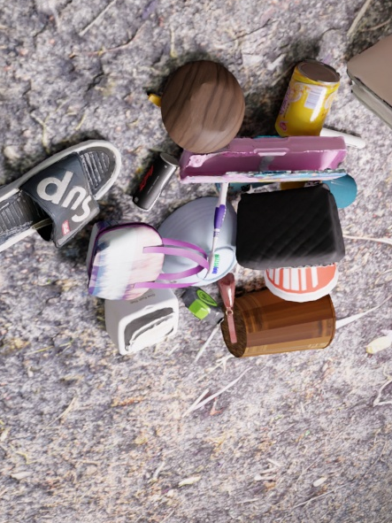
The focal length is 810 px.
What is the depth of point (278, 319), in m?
1.361
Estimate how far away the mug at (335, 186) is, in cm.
128.9
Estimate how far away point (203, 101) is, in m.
1.021
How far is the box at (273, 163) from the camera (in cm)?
112.5
